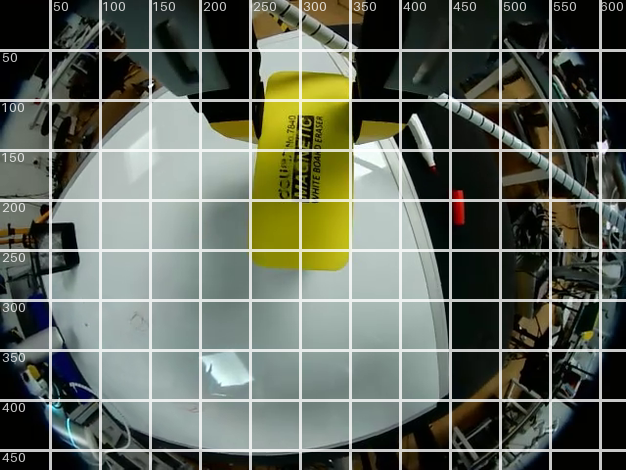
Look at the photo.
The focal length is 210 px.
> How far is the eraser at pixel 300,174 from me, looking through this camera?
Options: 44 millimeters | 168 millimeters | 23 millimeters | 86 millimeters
86 millimeters
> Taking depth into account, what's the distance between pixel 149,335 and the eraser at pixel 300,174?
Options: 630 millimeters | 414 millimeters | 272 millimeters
272 millimeters
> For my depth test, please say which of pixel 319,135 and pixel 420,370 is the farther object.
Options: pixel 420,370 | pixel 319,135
pixel 420,370
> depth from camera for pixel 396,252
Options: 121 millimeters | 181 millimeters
181 millimeters
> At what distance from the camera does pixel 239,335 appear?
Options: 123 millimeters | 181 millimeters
181 millimeters
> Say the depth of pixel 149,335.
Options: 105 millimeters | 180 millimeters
180 millimeters
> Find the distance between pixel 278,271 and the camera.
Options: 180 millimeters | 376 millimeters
180 millimeters
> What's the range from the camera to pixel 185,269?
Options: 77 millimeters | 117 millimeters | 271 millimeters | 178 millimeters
178 millimeters
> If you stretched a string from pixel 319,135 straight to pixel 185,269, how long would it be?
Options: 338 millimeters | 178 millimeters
178 millimeters
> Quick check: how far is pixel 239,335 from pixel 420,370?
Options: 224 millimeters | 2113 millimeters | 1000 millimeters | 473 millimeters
224 millimeters
